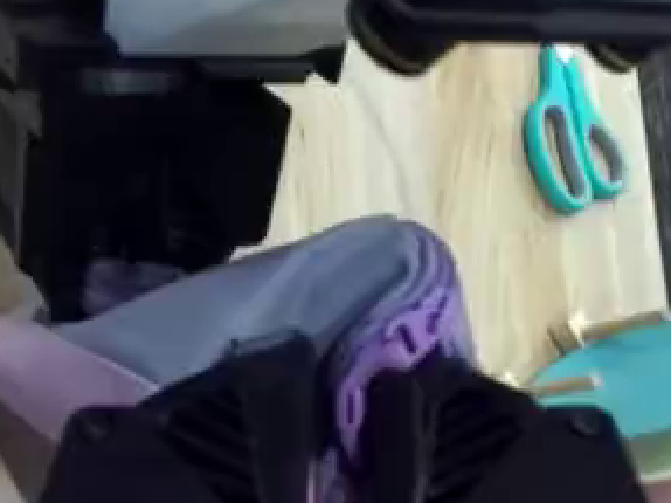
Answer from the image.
closer to camera (point (x=253, y=132) vs point (x=473, y=52))	Point (x=253, y=132).
greater camera distance (point (x=29, y=148), point (x=524, y=286))	Point (x=524, y=286).
point (x=648, y=195) camera distance	56 cm.
point (x=204, y=92) depth (from camera)	24 cm.
lens-to-point (x=265, y=113) distance	26 cm.
